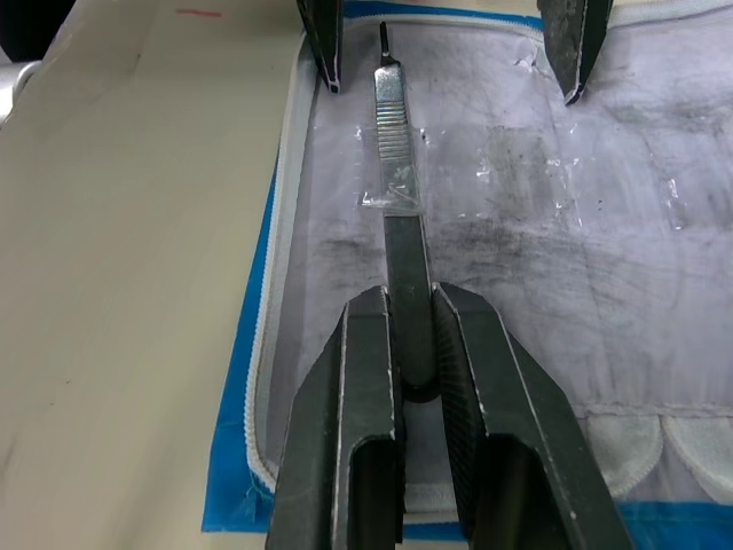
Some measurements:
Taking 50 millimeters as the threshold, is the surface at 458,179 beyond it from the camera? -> Yes.
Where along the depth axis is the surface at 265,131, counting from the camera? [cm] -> Around 13.7 centimeters.
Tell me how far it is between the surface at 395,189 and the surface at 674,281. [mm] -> Around 72 millimeters.
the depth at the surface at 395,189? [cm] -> Around 11.9 centimeters.
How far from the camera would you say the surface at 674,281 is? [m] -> Around 0.107 meters.
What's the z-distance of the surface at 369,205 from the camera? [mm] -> Around 117 millimeters.
